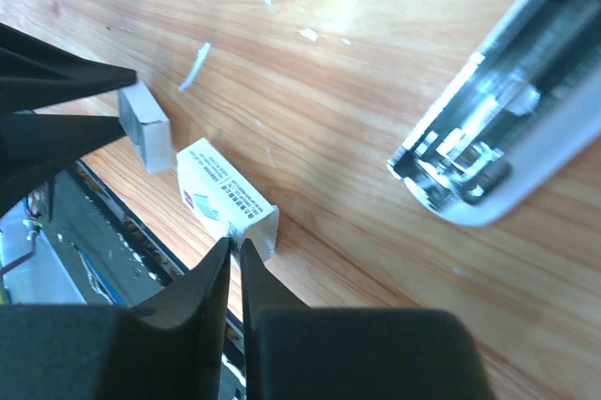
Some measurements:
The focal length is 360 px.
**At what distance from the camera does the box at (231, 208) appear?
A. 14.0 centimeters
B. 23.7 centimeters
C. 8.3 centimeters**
A

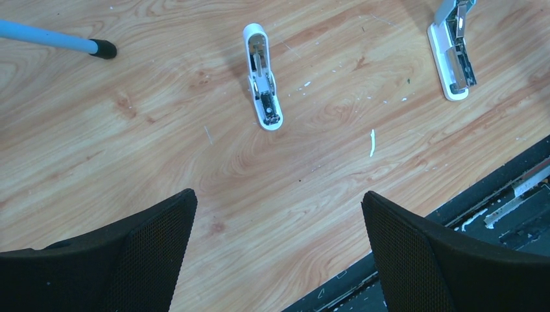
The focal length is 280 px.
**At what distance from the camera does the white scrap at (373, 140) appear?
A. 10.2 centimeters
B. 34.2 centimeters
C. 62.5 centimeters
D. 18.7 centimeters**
B

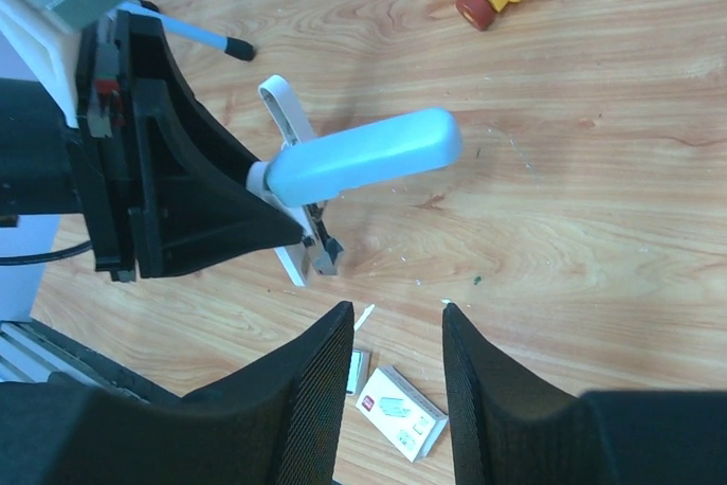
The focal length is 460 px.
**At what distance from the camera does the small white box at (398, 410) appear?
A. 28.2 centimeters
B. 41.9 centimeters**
A

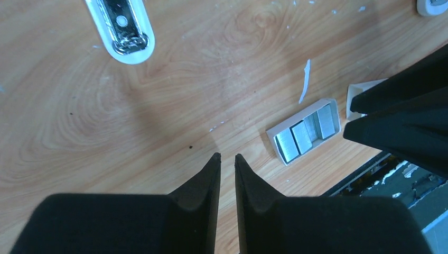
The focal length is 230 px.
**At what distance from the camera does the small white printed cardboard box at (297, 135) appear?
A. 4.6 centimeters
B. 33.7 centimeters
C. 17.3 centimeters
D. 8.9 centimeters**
C

